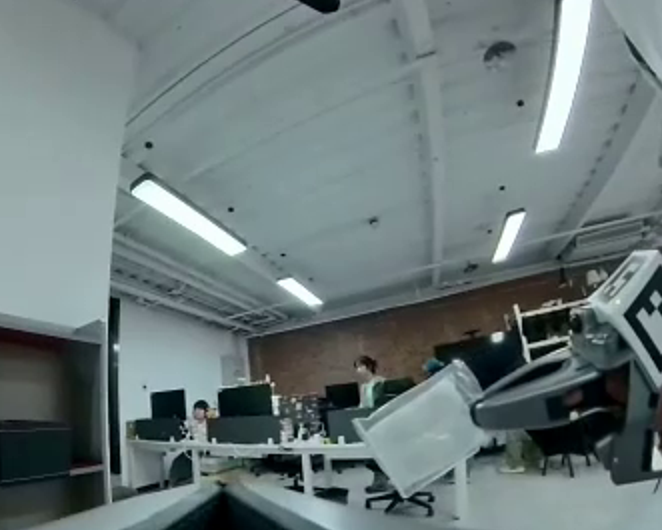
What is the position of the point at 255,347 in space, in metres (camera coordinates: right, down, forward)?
(-1.438, 1.600, 5.641)

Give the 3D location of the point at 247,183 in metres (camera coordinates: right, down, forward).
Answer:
(-0.723, -0.766, 2.697)

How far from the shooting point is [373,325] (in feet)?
19.318

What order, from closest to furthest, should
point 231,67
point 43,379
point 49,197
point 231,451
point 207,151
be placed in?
1. point 43,379
2. point 49,197
3. point 231,67
4. point 207,151
5. point 231,451

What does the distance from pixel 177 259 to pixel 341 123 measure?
94.44 inches

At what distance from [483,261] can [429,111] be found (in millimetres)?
3763

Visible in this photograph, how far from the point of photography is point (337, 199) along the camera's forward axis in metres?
3.261

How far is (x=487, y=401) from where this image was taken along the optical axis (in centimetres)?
24.4

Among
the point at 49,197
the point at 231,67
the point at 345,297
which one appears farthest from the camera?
the point at 345,297

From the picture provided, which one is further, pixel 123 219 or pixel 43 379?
pixel 123 219

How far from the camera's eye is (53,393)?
439mm

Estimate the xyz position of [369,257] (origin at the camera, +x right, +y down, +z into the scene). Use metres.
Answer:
(0.553, -0.119, 4.640)

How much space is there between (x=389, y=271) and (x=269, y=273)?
210.2 cm

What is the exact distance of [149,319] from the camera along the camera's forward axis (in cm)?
411.4

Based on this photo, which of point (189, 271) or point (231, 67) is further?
point (189, 271)

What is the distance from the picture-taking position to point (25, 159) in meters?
0.540

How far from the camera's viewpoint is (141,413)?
3.341 metres

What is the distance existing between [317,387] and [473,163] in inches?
173.06

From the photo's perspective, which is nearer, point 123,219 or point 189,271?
point 123,219

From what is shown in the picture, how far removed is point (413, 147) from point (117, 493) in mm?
4980

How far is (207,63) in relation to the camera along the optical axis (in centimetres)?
162.5

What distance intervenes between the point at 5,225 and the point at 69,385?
0.437 meters

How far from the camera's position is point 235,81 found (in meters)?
1.803
